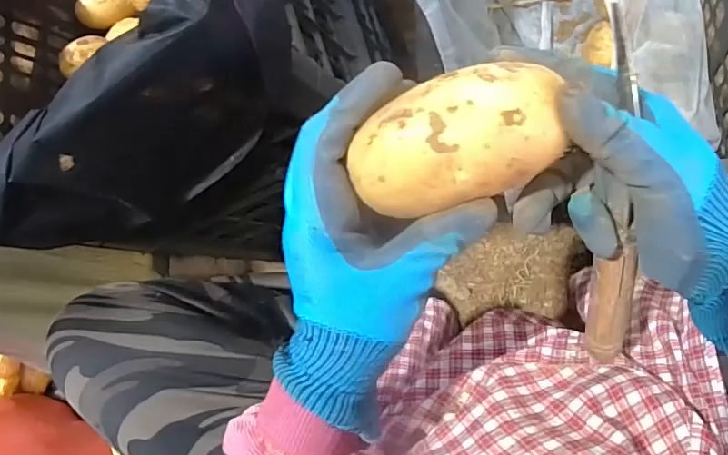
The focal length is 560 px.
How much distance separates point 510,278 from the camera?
734 millimetres

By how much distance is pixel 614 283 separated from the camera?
285 millimetres

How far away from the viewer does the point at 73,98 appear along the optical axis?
30.0cm

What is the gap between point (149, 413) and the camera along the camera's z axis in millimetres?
423

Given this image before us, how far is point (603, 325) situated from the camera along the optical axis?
30.7cm

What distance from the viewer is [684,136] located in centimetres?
23.1

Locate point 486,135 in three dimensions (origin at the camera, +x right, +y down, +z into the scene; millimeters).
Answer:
(51, -39, 230)

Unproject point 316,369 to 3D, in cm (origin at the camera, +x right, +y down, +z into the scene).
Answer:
(-2.5, 7.3, 28.4)

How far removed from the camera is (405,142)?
0.764ft

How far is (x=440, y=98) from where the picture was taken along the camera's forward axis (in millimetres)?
231

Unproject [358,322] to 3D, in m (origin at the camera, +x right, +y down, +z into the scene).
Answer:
(-0.003, 0.046, 0.270)

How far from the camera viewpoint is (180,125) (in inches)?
15.63
